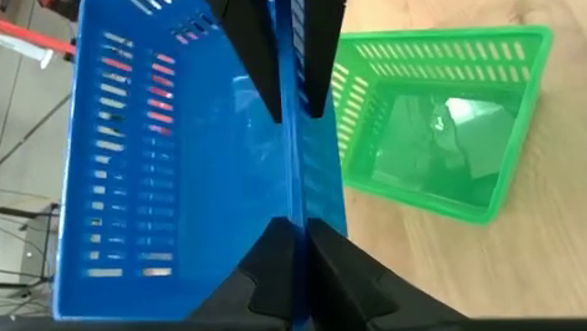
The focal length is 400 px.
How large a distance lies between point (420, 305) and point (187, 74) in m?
0.18

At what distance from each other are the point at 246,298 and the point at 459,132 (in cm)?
26.1

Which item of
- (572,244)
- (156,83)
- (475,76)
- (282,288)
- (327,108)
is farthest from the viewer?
(475,76)

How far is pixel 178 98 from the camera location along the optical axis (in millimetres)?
210

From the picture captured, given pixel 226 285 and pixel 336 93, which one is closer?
pixel 226 285

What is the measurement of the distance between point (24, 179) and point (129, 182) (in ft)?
12.95

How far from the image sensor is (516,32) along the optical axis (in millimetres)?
226

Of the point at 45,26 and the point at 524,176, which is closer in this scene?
the point at 524,176

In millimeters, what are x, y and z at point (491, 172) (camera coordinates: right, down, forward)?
(127, 4, 269)

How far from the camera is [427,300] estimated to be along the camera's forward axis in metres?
0.06

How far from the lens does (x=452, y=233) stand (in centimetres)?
27.4

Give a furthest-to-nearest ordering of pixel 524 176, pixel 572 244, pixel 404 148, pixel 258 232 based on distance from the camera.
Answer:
pixel 404 148
pixel 524 176
pixel 572 244
pixel 258 232

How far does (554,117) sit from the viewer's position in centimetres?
25.5

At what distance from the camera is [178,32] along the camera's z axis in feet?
0.68

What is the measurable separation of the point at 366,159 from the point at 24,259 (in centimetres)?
306.9

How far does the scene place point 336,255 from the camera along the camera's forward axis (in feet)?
0.26

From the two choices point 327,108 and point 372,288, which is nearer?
point 372,288

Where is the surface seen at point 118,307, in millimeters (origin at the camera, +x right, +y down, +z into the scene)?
(-73, 60, 163)

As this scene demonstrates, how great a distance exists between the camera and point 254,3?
0.11 metres

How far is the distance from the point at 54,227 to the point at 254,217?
286.0 cm

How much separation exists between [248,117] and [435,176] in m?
0.17

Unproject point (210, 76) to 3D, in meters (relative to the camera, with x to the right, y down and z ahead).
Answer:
(-0.042, -0.045, 0.201)

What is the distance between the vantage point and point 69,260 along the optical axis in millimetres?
156
